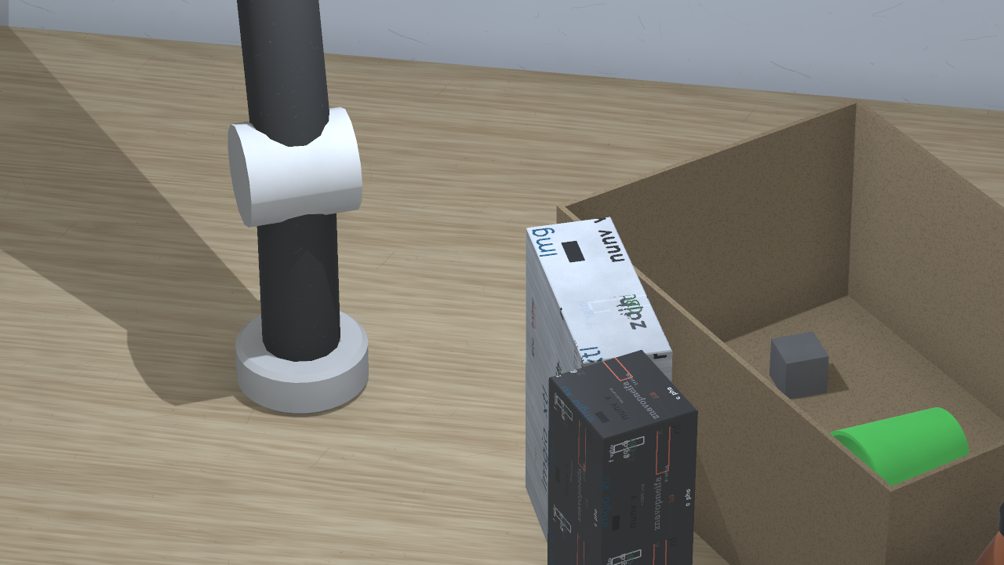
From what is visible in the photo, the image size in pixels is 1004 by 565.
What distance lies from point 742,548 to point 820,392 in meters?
0.213

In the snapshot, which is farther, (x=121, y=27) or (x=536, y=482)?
(x=121, y=27)

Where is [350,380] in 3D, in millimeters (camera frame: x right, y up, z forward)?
(-109, -70, 2620)

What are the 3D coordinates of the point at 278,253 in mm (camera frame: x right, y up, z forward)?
(-157, 20, 2566)

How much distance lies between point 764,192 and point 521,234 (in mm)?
246

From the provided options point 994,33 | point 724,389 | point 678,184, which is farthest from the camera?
point 994,33

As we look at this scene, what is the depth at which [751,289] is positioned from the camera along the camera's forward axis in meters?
2.682

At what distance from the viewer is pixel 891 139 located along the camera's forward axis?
2621mm

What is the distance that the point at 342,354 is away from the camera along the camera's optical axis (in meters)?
2.623

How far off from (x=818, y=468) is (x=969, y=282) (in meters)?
0.307

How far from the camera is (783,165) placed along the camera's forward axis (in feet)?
8.647

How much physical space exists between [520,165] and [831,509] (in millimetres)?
629

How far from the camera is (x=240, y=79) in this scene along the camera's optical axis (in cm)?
299.7

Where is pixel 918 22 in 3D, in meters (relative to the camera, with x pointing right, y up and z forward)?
(0.333, 0.208, 2.922)

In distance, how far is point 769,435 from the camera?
7.810ft

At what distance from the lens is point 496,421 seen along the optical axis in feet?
8.578

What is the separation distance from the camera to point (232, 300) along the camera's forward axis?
2.739 meters

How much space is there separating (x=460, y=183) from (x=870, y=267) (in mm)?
355

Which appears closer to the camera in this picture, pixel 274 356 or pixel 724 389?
pixel 724 389

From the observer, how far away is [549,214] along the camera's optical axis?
9.294 ft

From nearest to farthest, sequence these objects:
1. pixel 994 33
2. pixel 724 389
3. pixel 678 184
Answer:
pixel 724 389
pixel 678 184
pixel 994 33

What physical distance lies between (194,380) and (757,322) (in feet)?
1.368
